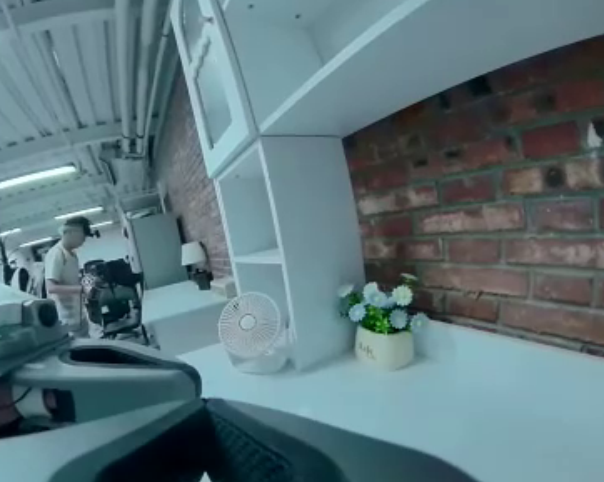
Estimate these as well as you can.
Q1. Estimate how far the spot at (69,439) lies from the spot at (297,134) in the physical scene. (in m) Answer in a sentence.
A1. The 3D distance between the spot at (297,134) and the spot at (69,439) comes to 0.591 metres.

Q2. Estimate the true distance between the spot at (94,150) and the spot at (309,82). (in m) Answer in a sentence.
A2. The actual distance between the spot at (94,150) and the spot at (309,82) is close to 3.937 metres.

Q3. quick check: the spot at (85,142) or the spot at (331,402) closer to cam? Answer in a sentence.
A3. Comparing how far the spot at (85,142) and the spot at (331,402) are from the camera, the nearer is the spot at (331,402).

Q4. Camera distance of the spot at (94,150) in m? Answer in a sentence.
A4. The spot at (94,150) has a depth from the camera of 2.768 metres.

Q5. Tell me the distance from the camera to the spot at (69,439). (in m) Answer in a sentence.
A5. The z-distance from the camera to the spot at (69,439) is 0.036 metres.

